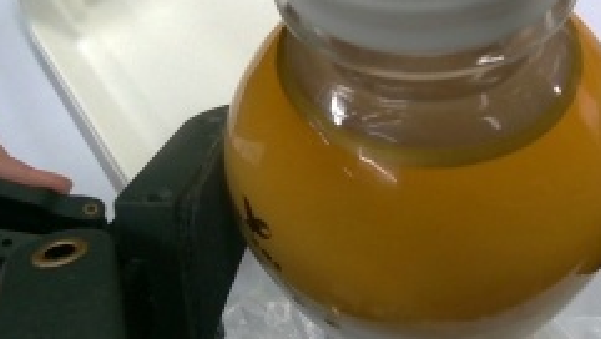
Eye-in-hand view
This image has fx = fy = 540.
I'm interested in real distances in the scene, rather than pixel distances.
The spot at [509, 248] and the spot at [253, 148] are 3.7 centimetres apart.
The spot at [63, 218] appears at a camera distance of 21.0 centimetres.
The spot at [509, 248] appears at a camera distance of 6.5 centimetres.
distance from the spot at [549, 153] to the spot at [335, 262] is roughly 3.1 centimetres
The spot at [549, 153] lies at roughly 6.5 centimetres from the camera.
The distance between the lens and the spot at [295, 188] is 7.3 centimetres.
